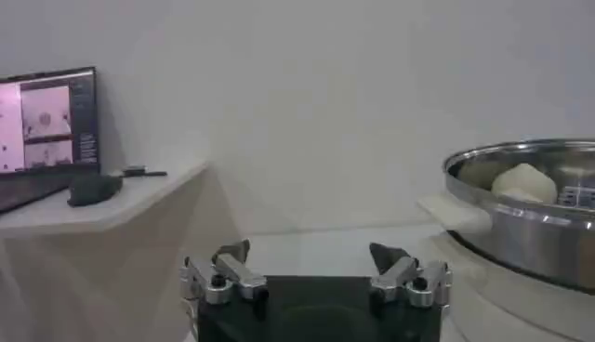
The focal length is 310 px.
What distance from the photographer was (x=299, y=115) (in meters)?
0.70

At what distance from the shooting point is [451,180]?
0.36 metres

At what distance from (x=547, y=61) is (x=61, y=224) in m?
0.89

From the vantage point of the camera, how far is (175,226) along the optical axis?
816 millimetres

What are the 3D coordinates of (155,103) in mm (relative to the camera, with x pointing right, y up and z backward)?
(-342, 166, -747)

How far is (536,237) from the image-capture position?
269 millimetres

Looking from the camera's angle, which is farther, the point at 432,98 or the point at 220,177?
the point at 220,177

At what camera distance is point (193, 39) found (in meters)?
0.70

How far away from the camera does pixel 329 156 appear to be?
716mm

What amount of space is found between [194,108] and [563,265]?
70.8 cm

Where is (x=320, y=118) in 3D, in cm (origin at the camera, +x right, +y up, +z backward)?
(5.6, 12.1, -70.0)

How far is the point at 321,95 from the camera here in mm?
688

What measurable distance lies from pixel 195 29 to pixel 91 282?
30.79 inches

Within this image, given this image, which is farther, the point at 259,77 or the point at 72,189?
the point at 259,77

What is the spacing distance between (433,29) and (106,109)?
78.4cm

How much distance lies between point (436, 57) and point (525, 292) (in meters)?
0.50

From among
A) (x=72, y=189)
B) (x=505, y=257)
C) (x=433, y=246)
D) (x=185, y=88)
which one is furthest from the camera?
(x=185, y=88)

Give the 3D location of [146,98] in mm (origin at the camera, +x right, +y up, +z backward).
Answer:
(-365, 177, -747)

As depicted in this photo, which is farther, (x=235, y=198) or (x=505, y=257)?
(x=235, y=198)

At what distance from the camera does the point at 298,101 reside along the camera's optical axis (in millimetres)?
699

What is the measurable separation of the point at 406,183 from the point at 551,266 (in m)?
0.44

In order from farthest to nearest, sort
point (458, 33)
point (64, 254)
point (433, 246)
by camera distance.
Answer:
point (64, 254) > point (458, 33) > point (433, 246)

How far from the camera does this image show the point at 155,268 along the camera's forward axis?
85.7 cm
